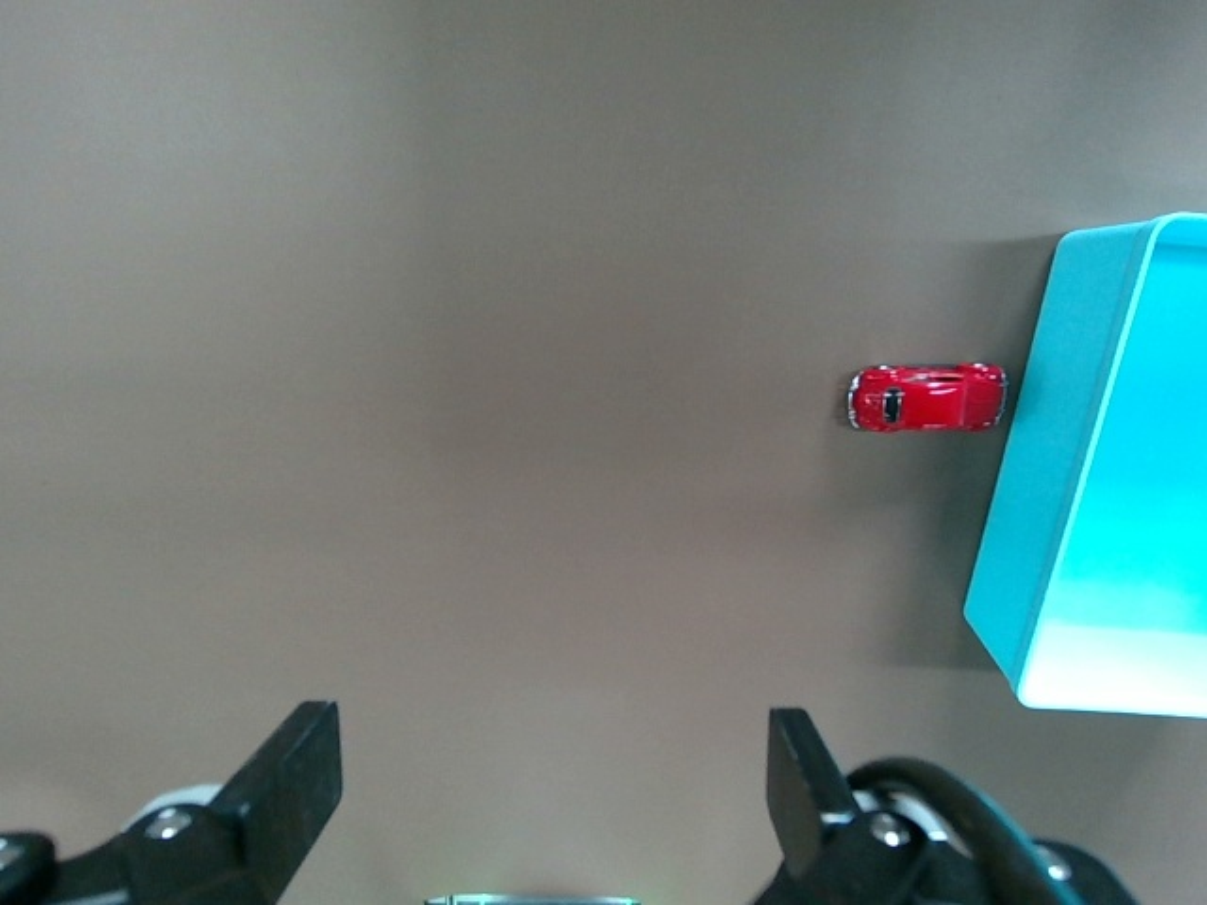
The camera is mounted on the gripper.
(1) Measure the width of the red beetle toy from the image. (in centimeters)
Solution: 4.4
(2) In the actual world, the blue box at 1087,594 is how far from the red beetle toy at 891,396 (centimeters)?
Solution: 25.1
(3) What's the physical length of the red beetle toy (centimeters)?
Solution: 11.0
